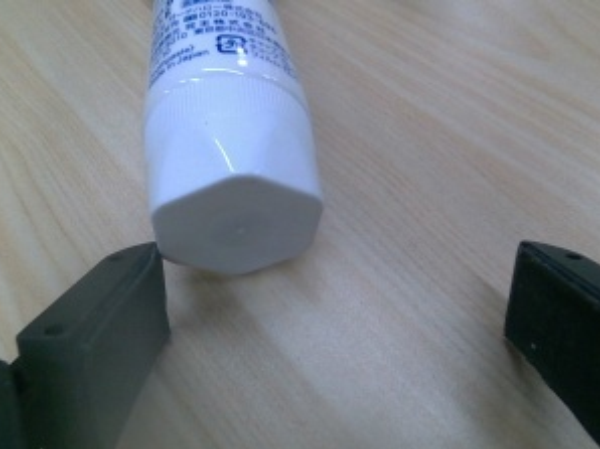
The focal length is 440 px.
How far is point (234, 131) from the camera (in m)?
0.09
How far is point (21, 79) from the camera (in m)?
0.15
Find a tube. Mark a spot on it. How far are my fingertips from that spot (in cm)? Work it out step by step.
Where the fingertips would meet: pixel (331, 266), depth ≈ 11.2 cm
Tube: pixel (234, 188), depth ≈ 8.3 cm
Ahead = object depth - fingertip depth = 8.3 - 11.2 = -2.9 cm
Right of the fingertips ≈ -2.1 cm
Down from the fingertips ≈ -1.7 cm
Total distance = √(ahead² + right² + down²) = √((-2.9)² + (-2.1)² + (-1.7)²) = 4.0 cm
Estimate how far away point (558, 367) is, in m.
0.08
